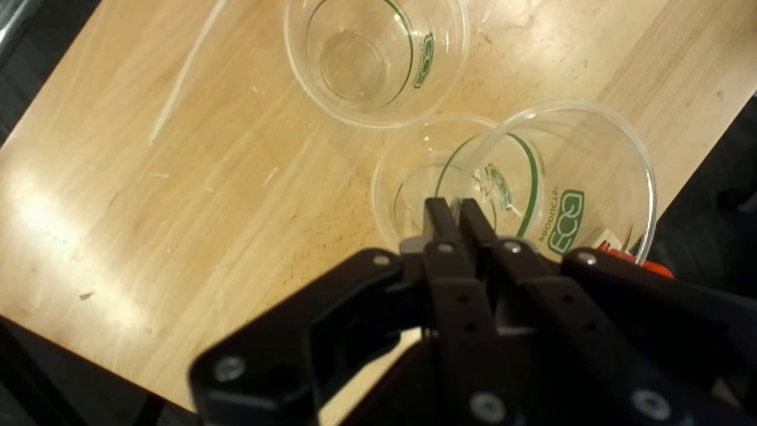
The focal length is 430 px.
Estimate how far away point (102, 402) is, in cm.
116.7
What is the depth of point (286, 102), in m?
0.319
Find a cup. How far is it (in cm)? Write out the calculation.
Pixel: (377, 51)
Edge pixels: (291, 63), (463, 63)
Apparent size = 463 - 291 = 172 px
True size ≈ 13.2 cm
Depth = focal length * true size / apparent size = 430 * 13.2 / 172 = 33.0 cm
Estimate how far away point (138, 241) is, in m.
0.317
